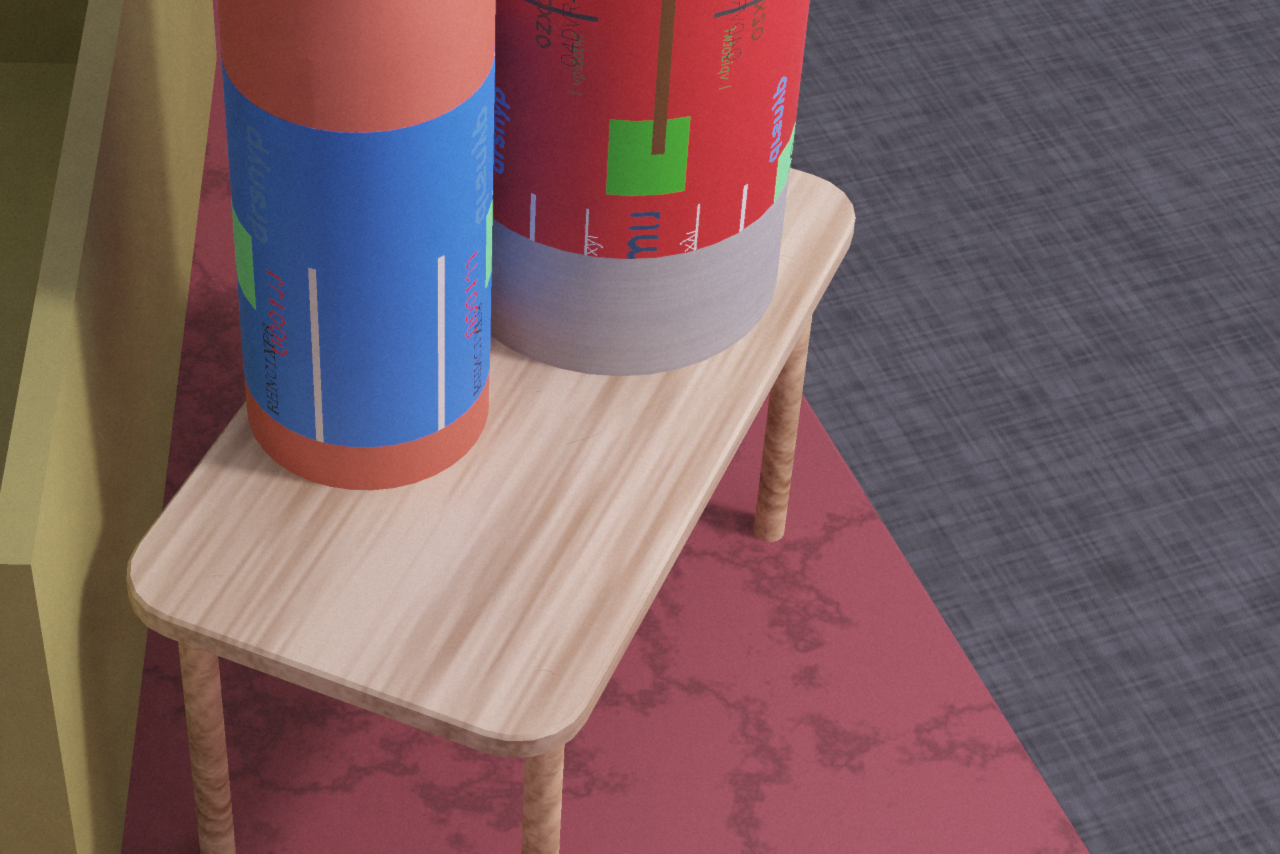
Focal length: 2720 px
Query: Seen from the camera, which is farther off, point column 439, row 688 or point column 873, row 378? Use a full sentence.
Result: Checking point column 439, row 688 against point column 873, row 378, the farther from the camera turns out to be point column 873, row 378.
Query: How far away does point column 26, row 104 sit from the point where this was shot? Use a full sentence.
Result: By my estimate, point column 26, row 104 is 37.5 inches from the camera.
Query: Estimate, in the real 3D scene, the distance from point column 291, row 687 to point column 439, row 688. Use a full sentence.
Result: The estimated distance from point column 439, row 688 to point column 291, row 687 is 6.5 inches.
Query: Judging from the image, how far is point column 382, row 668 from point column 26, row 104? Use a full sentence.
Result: The vector from point column 382, row 668 to point column 26, row 104 has a length of 15.7 inches.
